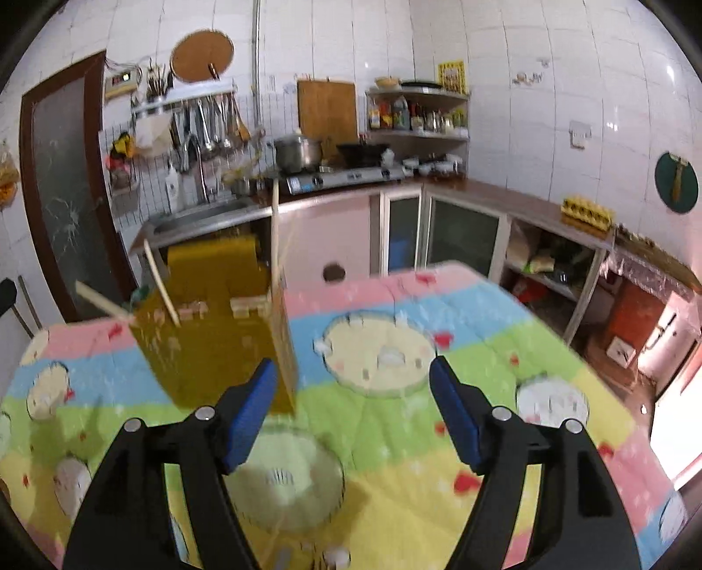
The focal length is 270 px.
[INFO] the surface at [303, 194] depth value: 115.8 cm
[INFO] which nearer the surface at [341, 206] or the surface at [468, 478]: the surface at [468, 478]
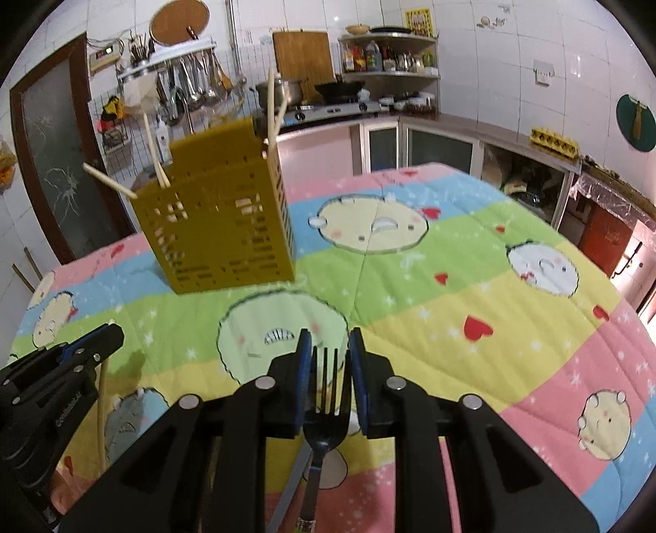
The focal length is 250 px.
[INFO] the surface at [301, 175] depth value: 123.2 cm
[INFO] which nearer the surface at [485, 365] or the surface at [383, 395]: the surface at [383, 395]
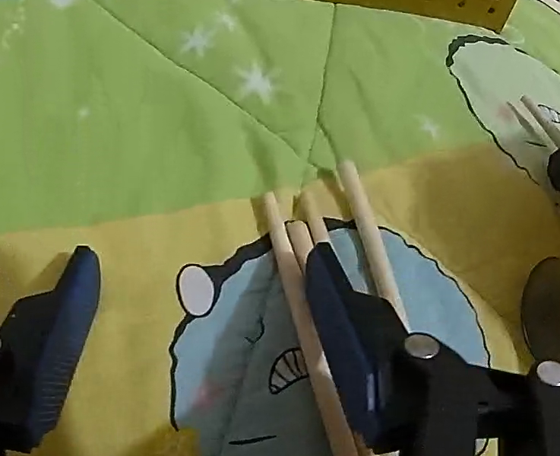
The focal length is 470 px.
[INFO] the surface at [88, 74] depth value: 15.4 cm
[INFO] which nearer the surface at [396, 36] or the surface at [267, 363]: the surface at [267, 363]
